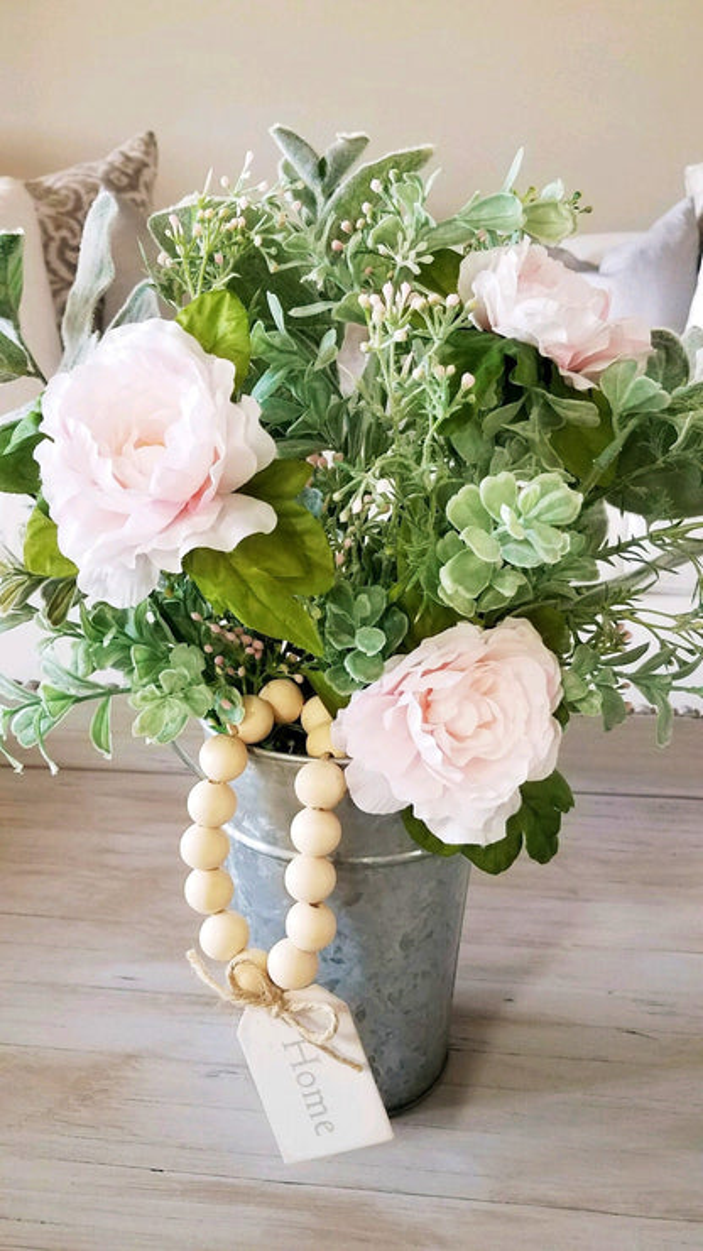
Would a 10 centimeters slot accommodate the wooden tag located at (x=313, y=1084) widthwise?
Yep.
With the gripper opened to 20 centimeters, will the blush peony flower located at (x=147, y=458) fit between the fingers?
Yep.
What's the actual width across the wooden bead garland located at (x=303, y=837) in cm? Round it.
7 centimeters.
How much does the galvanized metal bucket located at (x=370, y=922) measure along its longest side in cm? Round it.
18 centimeters.
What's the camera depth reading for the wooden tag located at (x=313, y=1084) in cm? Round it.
86 centimeters.
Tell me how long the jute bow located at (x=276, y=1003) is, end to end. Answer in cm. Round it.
10 centimeters.
